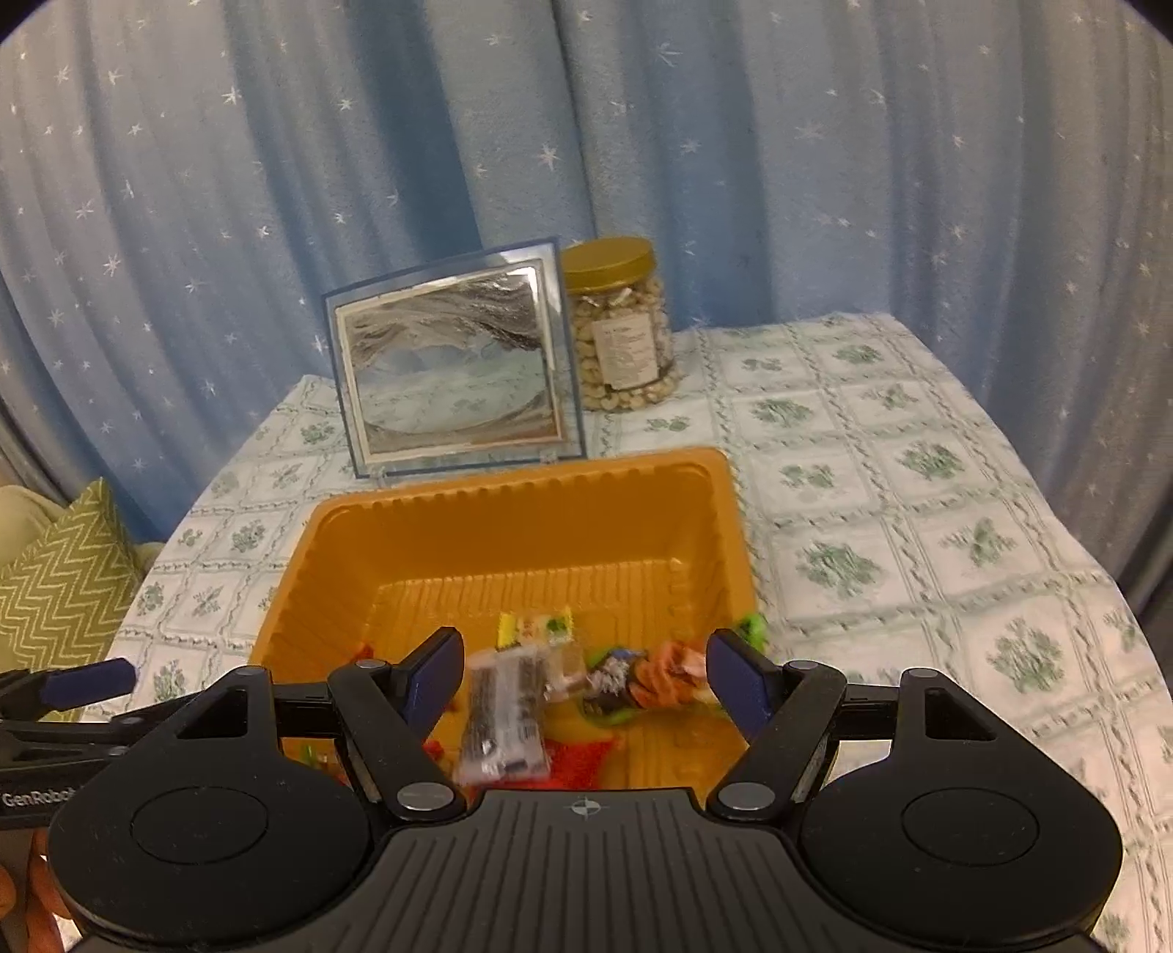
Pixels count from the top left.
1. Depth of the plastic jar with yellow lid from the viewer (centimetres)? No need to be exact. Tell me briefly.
Approximately 44cm.
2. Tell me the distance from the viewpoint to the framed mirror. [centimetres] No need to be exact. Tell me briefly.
Around 42cm.
